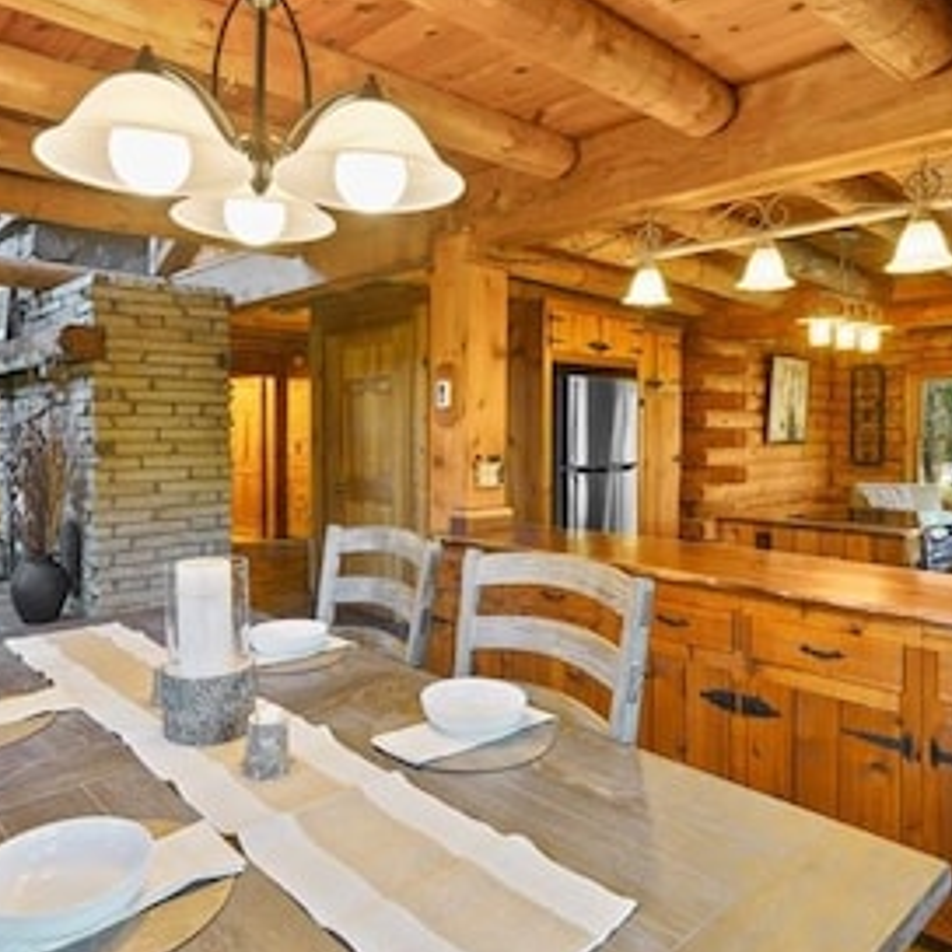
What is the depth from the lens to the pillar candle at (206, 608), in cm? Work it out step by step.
Edges: (207, 556), (205, 676)
Real size across the view ≈ 21.4 cm
Size in pixels = √((207 − 205)² + (676 − 556)²) = 120 px
Focal length ≈ 820 px
Distance from the camera = focal length × real size / size in pixels = 820 × 21.4 / 120 = 146.2 cm
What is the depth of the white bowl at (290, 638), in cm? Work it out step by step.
Edges: (247, 646), (332, 635)
Real size across the view ≈ 20.9 cm
Size in pixels = √((332 − 247)² + (646 − 635)²) = 86 px
Distance from the camera = focal length × real size / size in pixels = 820 × 20.9 / 86 = 199.3 cm
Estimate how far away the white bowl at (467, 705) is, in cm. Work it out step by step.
Edges: (420, 707), (528, 707)
Real size across the view ≈ 19.9 cm
Size in pixels = 528 − 420 = 108 px
Distance from the camera = focal length × real size / size in pixels = 820 × 19.9 / 108 = 151.1 cm
